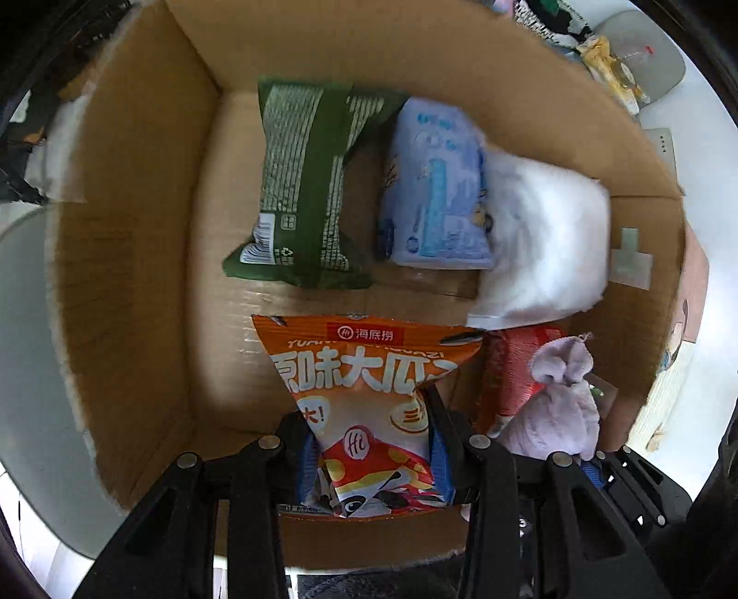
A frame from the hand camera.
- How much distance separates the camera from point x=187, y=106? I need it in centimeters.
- 9 cm or so.
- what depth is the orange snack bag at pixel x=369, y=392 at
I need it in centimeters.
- Close to 8 cm.
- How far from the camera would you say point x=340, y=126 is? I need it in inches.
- Roughly 4 in.
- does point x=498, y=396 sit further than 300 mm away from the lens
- No.
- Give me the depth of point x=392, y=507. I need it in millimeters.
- About 80 mm from the camera.
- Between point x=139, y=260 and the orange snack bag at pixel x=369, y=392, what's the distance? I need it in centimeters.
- Around 12 cm, point to point.
